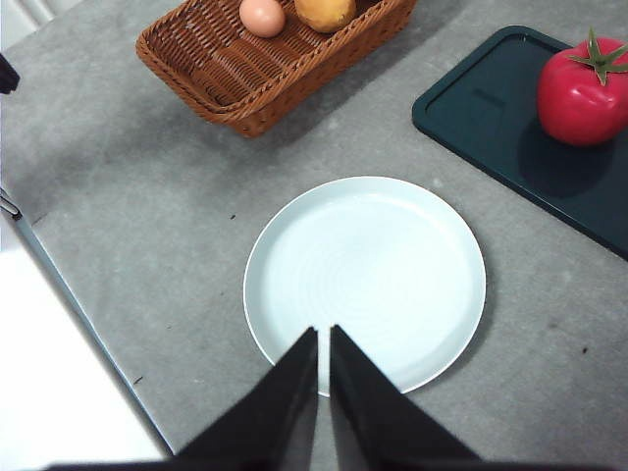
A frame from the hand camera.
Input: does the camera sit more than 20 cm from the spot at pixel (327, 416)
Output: Yes.
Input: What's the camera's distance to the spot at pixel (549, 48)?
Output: ~43.8 cm.
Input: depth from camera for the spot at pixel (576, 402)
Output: ~28.9 cm.
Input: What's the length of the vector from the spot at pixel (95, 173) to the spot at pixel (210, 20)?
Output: ~21.2 cm.
